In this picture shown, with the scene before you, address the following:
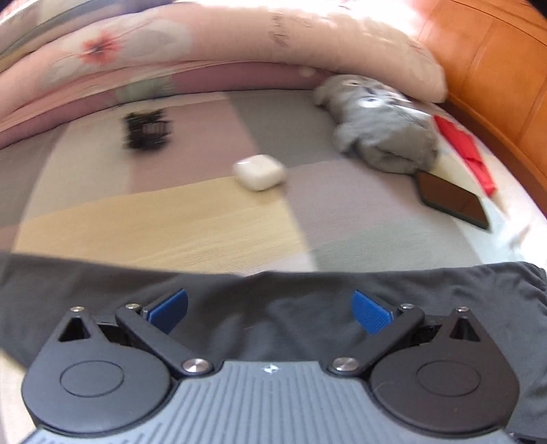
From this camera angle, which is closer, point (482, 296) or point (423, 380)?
point (423, 380)

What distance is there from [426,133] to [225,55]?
0.368 meters

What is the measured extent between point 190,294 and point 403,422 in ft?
0.591

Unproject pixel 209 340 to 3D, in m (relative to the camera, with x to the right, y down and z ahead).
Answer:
(-0.046, 0.083, 0.177)

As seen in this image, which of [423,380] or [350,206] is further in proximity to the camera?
[350,206]

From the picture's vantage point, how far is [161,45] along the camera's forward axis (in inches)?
12.65

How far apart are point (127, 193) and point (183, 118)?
0.189 m

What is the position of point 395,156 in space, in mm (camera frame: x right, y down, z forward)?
(183, -109, 332)

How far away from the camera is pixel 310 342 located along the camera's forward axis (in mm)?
182

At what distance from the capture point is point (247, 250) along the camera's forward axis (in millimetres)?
235

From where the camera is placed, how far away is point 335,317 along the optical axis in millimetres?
198

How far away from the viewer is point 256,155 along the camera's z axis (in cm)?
29.5

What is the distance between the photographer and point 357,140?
331 millimetres

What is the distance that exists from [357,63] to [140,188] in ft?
1.657

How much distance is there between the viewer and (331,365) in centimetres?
6.0

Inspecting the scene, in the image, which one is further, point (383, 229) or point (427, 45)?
point (427, 45)

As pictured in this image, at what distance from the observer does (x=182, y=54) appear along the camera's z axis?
35.3cm

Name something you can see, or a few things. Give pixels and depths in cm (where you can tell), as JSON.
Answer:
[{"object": "patchwork bedsheet", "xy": [205, 219], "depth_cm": 25.2}, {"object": "rolled grey cloth", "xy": [379, 123], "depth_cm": 31.0}, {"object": "phone", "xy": [451, 200], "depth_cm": 31.7}, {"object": "orange headboard", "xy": [496, 75]}, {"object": "white earbud case", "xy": [260, 172], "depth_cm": 28.1}]
